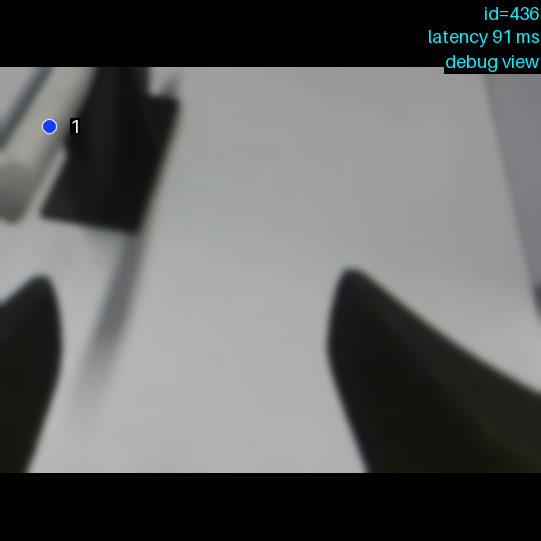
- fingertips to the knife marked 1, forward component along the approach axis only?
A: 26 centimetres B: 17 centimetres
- B: 17 centimetres
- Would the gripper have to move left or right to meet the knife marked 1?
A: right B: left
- B: left
